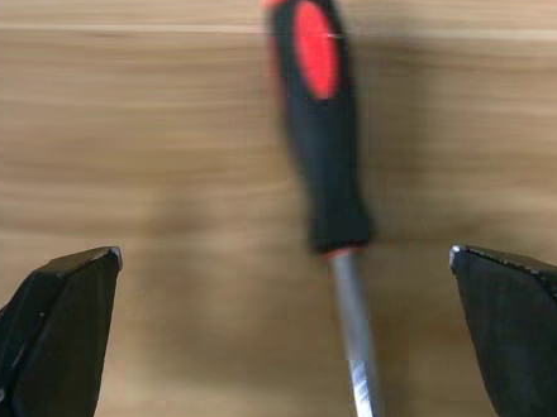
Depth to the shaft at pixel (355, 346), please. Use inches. 5.1 inches.
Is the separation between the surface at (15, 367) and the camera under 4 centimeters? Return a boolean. False
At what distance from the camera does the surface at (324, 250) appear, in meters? 0.135 meters.
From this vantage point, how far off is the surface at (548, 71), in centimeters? 16.8 centimeters.
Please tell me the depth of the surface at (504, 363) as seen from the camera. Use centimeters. 8.6 centimeters.
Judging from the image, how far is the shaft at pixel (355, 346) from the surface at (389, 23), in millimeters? 114 millimeters.
